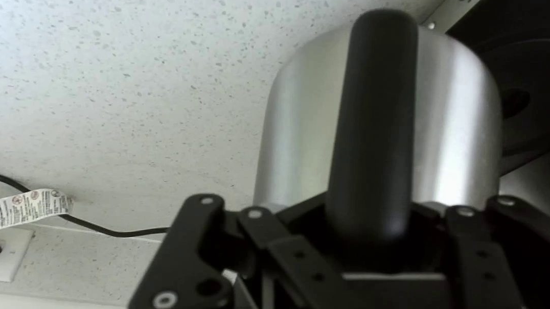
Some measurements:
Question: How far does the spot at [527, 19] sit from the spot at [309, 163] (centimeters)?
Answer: approx. 16.6 centimeters

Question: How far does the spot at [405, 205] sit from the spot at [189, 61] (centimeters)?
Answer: approx. 23.1 centimeters

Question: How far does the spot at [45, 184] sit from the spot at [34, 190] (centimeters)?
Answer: approx. 1.5 centimeters

